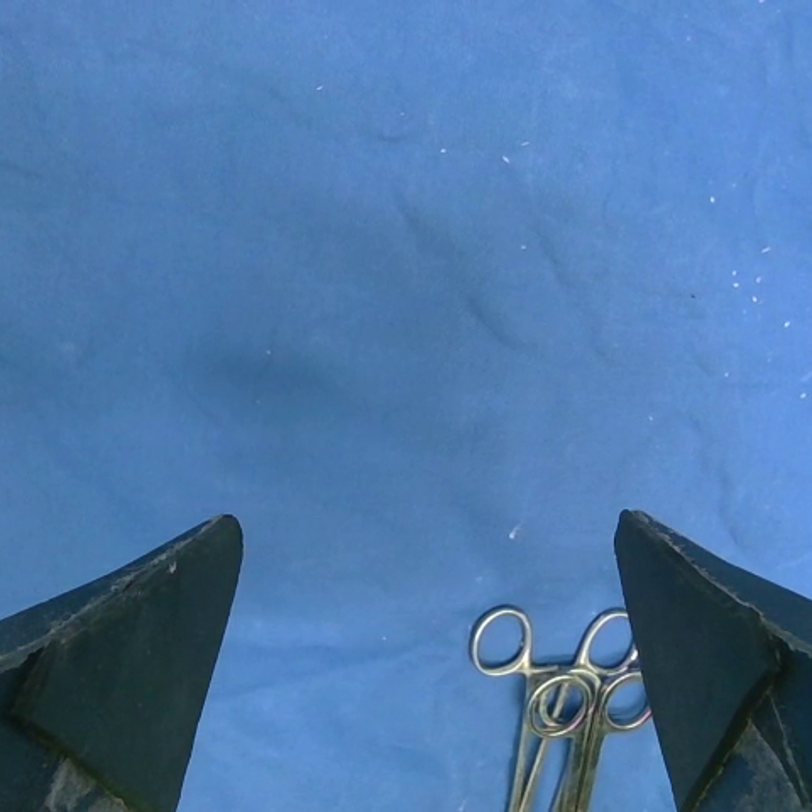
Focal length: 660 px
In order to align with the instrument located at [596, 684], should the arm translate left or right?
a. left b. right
b. right
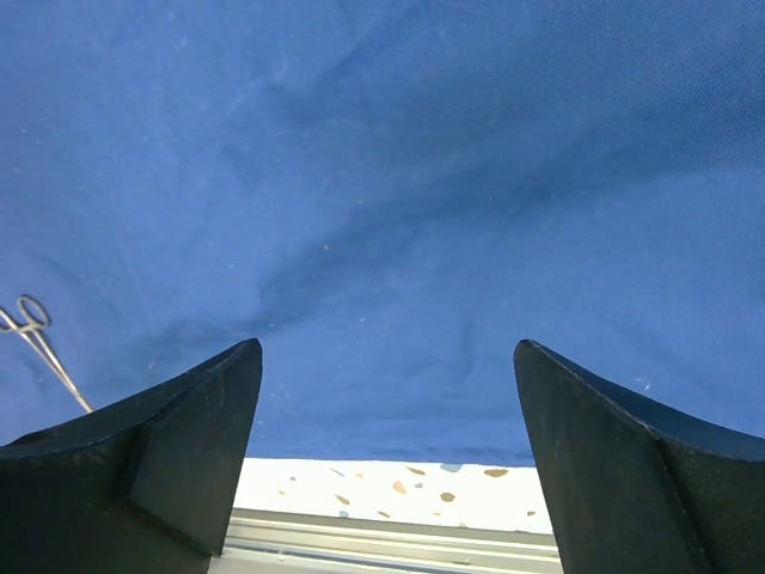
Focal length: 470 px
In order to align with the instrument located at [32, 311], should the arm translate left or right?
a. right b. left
b. left
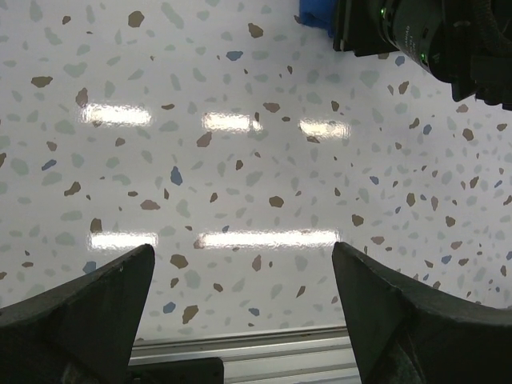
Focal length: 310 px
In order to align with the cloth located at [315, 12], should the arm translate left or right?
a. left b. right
b. right
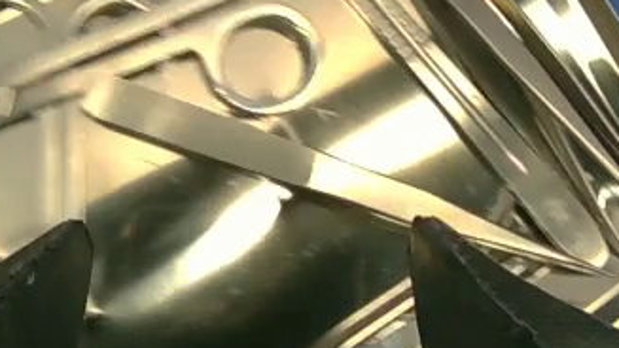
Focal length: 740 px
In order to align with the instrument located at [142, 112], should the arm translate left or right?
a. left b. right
a. left
